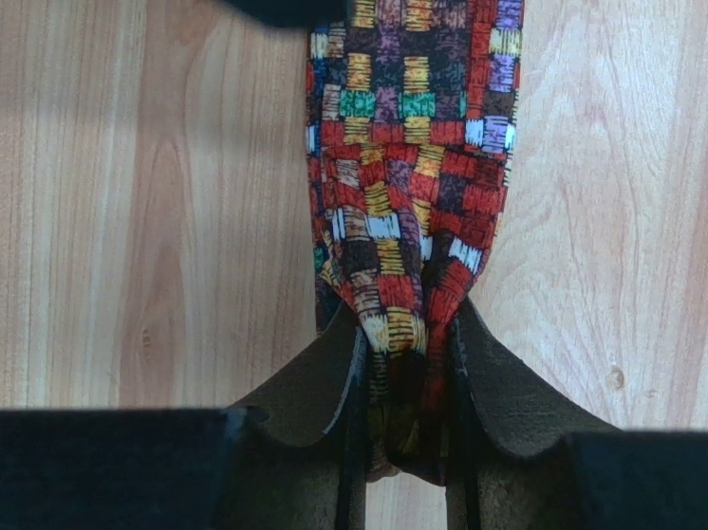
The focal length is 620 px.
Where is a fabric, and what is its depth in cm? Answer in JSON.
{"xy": [413, 74], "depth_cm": 14.5}
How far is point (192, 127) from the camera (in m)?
0.155
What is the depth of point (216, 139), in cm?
15.5
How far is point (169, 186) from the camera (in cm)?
15.5
